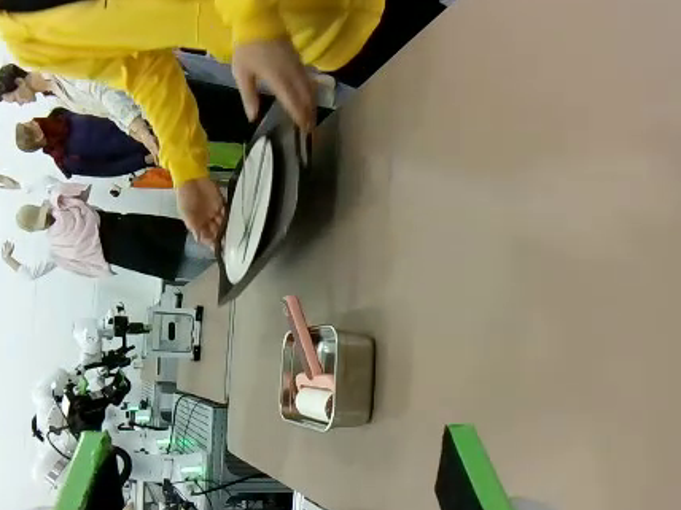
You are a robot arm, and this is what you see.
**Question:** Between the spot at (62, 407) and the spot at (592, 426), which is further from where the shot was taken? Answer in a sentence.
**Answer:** The spot at (62, 407) is more distant.

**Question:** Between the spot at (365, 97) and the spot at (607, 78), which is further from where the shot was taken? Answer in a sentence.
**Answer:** The spot at (365, 97) is more distant.

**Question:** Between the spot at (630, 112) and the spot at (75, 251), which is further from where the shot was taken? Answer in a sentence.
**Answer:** The spot at (75, 251) is more distant.

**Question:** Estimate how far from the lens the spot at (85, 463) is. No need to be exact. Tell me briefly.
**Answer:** 5 inches from the camera.

